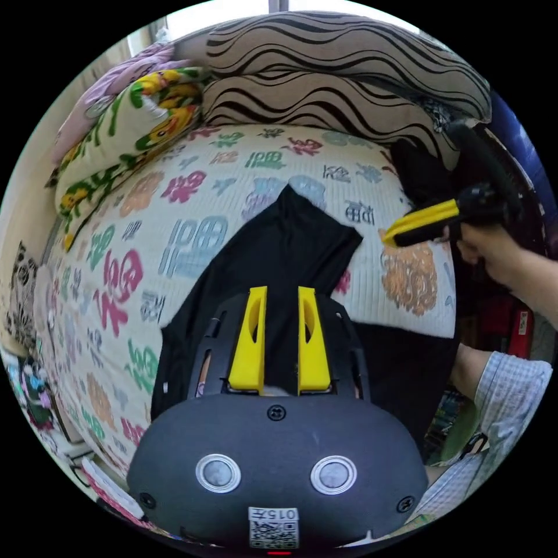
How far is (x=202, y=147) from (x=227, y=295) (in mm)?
642

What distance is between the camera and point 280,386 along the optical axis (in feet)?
0.89

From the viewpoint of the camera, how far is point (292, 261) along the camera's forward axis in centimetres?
32.4

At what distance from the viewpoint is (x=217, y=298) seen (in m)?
0.31

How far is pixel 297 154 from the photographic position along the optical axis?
438mm

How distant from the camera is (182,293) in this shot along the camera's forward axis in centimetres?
32.5

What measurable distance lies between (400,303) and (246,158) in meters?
0.61

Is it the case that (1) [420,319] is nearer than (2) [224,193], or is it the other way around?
(1) [420,319]

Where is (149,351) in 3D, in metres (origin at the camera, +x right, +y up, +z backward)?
(-0.315, -0.157, -0.291)

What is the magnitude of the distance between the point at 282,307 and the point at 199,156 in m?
0.63

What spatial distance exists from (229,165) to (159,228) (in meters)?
0.29

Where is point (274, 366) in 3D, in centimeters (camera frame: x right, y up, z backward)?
(-1.5, -15.0, -28.0)

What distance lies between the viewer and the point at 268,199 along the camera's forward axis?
1.257 ft

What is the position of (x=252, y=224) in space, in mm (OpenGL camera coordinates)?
(-65, 132, -339)

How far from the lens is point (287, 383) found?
0.27m

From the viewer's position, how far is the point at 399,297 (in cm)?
31.5

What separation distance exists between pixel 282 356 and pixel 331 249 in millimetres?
232

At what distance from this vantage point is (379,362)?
27.6 cm

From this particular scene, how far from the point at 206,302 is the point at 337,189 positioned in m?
0.44

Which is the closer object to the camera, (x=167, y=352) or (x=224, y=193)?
(x=167, y=352)
